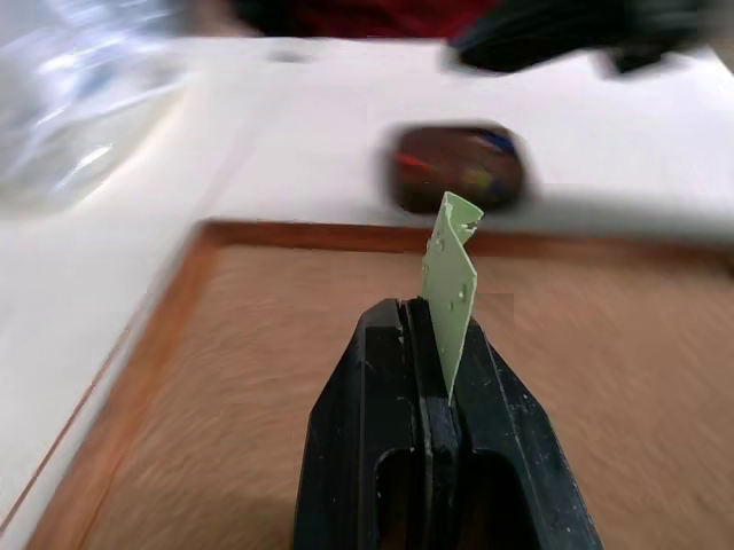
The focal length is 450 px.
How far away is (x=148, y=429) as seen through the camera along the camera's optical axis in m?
0.176

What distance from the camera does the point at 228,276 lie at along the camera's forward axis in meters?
0.236

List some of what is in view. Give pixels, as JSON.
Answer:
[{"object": "note", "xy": [452, 285]}]

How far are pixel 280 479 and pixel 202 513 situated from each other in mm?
28

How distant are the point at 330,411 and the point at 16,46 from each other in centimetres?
33.9

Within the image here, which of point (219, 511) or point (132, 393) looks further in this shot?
point (132, 393)

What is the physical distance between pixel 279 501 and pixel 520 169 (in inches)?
9.62

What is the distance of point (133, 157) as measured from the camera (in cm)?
33.4

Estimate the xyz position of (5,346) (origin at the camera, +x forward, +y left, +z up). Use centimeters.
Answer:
(21.6, 17.5, -3.4)

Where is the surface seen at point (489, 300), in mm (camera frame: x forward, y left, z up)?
(226, -61, -12)

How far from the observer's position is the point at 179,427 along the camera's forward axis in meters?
0.177

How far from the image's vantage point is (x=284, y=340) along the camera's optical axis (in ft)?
0.679

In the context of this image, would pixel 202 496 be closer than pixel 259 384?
Yes

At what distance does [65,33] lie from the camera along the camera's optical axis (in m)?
0.284

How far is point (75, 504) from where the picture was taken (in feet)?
0.516

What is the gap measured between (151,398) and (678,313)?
0.810 ft

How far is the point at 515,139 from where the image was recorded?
32.2cm

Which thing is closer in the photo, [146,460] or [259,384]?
[146,460]
